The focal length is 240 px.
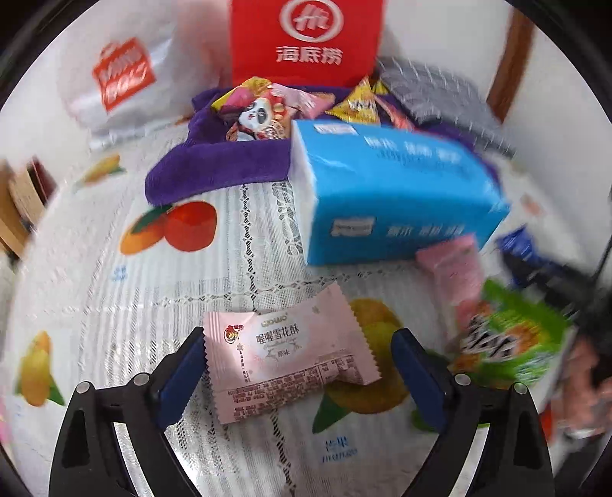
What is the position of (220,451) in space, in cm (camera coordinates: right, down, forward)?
(-3.8, 8.7, 7.9)

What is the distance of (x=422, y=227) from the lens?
0.12 metres

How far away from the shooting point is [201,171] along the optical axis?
0.527 feet

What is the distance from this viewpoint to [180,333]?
0.11m

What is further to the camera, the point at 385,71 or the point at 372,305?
the point at 385,71

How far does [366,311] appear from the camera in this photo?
127 mm

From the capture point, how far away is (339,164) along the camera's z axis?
4.27 inches

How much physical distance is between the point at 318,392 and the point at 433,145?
0.18 meters

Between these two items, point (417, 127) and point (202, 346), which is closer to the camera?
point (202, 346)

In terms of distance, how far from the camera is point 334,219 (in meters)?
0.11

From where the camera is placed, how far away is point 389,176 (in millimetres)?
107

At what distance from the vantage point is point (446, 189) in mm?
109

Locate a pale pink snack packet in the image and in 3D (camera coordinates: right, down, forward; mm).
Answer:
(286, 363), at (-7, 46, 105)

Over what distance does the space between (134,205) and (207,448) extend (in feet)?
0.63

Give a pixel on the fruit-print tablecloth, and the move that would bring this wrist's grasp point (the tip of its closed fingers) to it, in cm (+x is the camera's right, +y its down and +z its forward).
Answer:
[114, 306], offset (-12.1, -0.8, -1.6)

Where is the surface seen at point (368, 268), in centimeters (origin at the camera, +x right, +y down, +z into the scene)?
(4.1, 0.2, 14.3)

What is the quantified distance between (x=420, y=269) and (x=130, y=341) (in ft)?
0.62

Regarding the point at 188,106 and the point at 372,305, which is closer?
the point at 372,305

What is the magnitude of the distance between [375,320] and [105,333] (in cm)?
16.5
